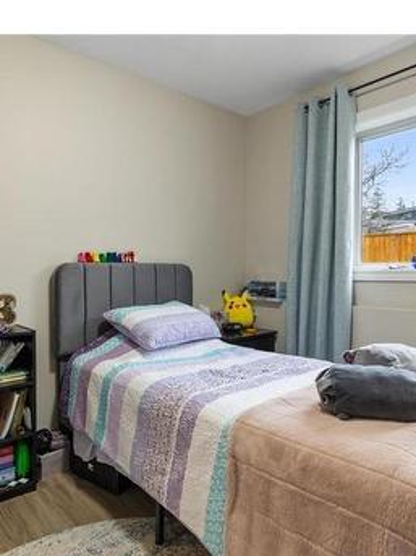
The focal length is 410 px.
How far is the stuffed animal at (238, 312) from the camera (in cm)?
294.7
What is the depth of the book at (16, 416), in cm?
201.8
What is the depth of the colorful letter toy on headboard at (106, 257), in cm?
250.3
